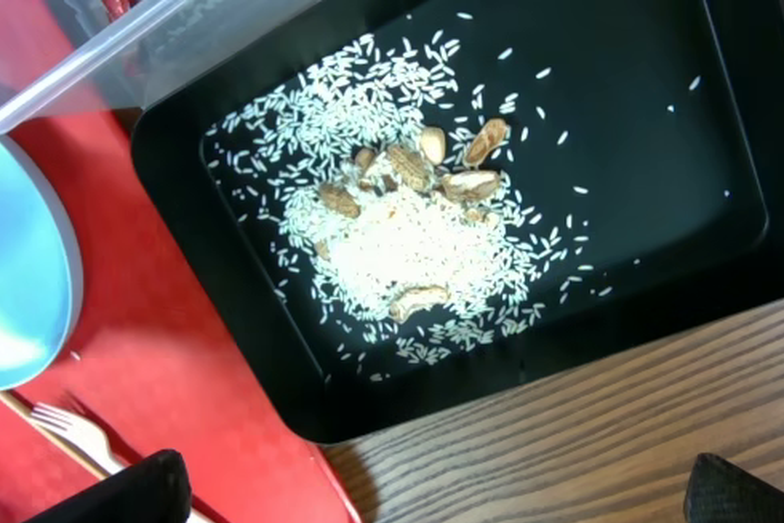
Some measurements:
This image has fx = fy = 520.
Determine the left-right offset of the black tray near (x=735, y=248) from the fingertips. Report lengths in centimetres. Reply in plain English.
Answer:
The lateral shift required before the jaws line up with the black tray near (x=735, y=248) is 14 cm right.
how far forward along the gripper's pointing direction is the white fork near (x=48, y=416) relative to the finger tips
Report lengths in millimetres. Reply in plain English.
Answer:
Projected onto the approach axis, the distance from the fingertips to the white fork near (x=48, y=416) comes to 201 mm.
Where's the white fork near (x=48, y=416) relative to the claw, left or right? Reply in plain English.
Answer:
In this image, the white fork near (x=48, y=416) sits on the gripper's left.
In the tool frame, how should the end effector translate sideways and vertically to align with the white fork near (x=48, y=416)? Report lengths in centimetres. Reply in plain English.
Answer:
The in-plane displacement from the gripper axis to the white fork near (x=48, y=416) amounts to 26 cm left and 15 cm down.
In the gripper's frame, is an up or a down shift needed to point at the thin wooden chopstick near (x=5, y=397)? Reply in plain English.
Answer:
For pointing at the thin wooden chopstick near (x=5, y=397), the required vertical shift in gripper coordinates is down.
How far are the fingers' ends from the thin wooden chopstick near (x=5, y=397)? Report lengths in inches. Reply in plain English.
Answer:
The thin wooden chopstick near (x=5, y=397) is located 15 in from the end effector's fingertips.
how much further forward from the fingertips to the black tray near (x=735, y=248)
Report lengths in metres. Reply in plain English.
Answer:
Moving straight along its axis, the tool tip reaches the level of the black tray near (x=735, y=248) after 0.16 m.
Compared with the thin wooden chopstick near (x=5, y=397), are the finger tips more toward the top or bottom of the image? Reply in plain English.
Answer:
The finger tips are nearer the bottom of the image than the thin wooden chopstick near (x=5, y=397).
